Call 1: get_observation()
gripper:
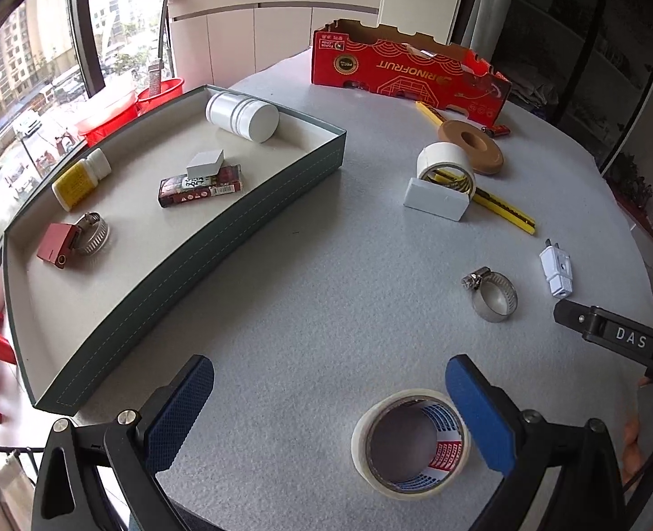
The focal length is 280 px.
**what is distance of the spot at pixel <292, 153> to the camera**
23.2 centimeters.

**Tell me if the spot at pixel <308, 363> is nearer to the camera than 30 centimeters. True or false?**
True

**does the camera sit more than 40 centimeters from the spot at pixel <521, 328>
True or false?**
False

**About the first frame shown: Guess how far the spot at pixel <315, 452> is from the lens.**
It's roughly 11.4 centimeters from the lens.

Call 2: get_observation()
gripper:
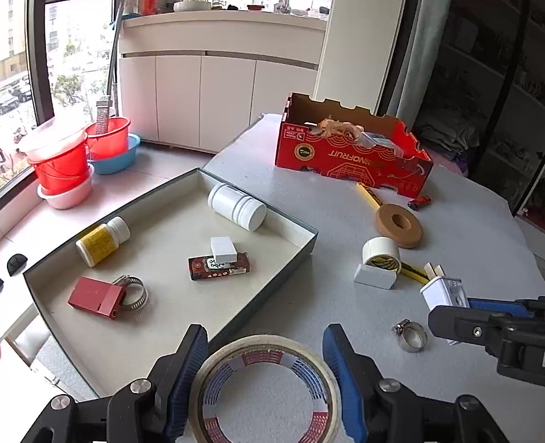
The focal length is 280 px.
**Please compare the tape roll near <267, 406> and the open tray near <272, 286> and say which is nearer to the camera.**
The closer one is the tape roll.

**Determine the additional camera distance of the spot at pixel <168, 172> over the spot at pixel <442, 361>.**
121.0 centimeters, approximately.

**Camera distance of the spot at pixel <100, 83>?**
It's about 132.6 centimeters away.

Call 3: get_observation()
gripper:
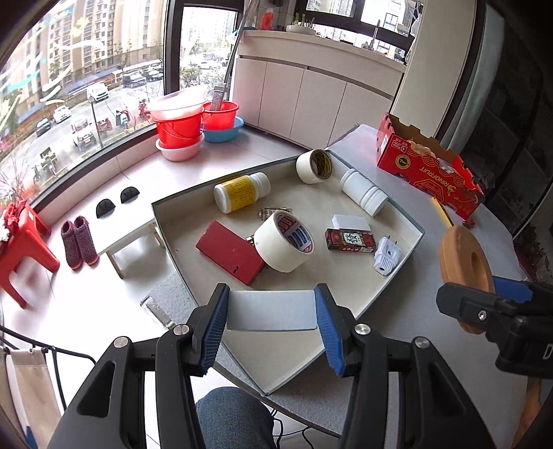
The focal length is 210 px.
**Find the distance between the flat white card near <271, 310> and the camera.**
10.9 centimeters from the camera.

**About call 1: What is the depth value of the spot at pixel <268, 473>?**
It's roughly 10.6 centimeters from the lens.

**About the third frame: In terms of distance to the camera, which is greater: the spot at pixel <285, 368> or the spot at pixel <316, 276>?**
the spot at pixel <316, 276>

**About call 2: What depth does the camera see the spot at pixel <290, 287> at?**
Roughly 31.0 centimeters from the viewpoint.

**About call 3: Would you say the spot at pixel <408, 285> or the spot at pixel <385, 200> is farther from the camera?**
The spot at pixel <385, 200>, by depth.

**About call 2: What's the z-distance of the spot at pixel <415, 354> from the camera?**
Looks like 25.8 centimeters.

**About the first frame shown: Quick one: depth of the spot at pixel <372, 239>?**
I'd say 19.0 centimeters.

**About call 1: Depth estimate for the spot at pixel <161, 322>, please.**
Approximately 14.4 centimeters.

